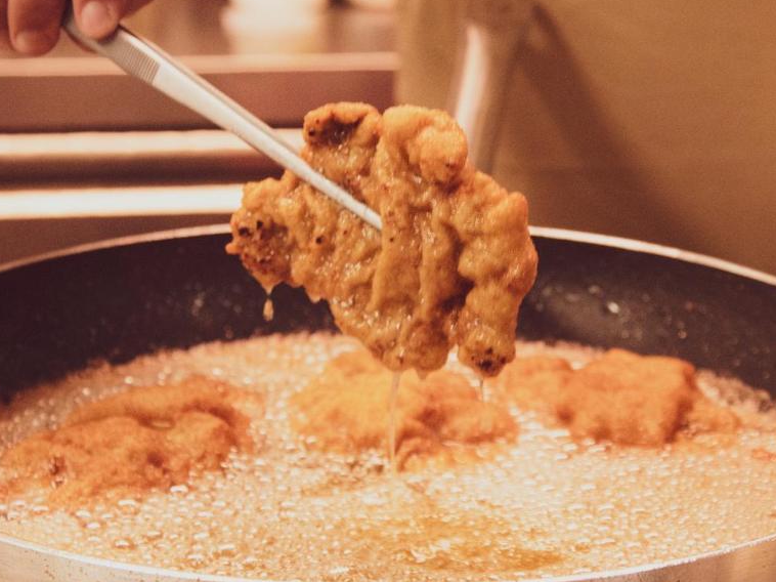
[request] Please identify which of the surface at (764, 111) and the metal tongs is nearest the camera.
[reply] The metal tongs.
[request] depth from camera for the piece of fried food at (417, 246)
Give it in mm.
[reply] Approx. 755 mm.
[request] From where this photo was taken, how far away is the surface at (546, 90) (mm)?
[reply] Approx. 1114 mm.
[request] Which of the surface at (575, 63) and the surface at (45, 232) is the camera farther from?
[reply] The surface at (45, 232).
